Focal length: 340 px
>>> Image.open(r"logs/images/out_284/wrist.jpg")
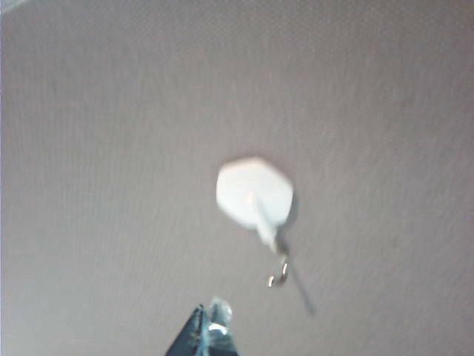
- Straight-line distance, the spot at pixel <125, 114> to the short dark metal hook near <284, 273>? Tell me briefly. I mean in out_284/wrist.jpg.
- It's about 0.094 metres.
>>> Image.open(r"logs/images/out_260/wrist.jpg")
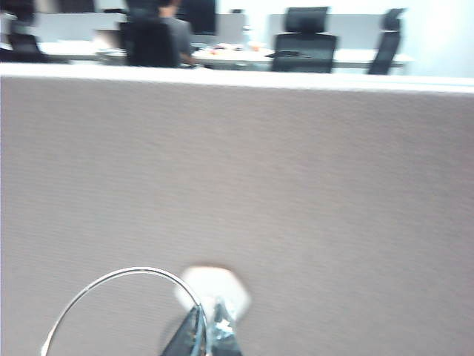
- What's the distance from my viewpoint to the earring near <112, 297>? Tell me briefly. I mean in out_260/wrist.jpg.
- 0.160 metres.
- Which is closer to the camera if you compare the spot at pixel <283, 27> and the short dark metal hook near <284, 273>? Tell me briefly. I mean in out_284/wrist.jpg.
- The spot at pixel <283, 27>.
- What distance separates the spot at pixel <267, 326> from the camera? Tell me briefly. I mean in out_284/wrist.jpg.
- It's 0.175 metres away.
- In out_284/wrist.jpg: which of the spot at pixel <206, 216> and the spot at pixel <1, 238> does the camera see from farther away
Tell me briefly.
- The spot at pixel <1, 238>, I'd say.
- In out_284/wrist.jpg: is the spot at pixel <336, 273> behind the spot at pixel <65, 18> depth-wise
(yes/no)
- yes
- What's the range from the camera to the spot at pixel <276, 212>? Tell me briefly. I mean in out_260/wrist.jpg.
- Looks like 0.123 metres.
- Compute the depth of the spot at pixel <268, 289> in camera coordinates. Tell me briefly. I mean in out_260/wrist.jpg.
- About 0.140 metres.
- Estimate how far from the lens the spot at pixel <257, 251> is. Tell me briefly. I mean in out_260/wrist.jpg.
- Roughly 0.132 metres.
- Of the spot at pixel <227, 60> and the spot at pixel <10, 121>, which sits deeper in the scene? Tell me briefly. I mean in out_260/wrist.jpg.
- It's the spot at pixel <227, 60>.
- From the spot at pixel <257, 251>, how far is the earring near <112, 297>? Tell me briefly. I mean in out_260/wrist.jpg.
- I get 0.078 metres.
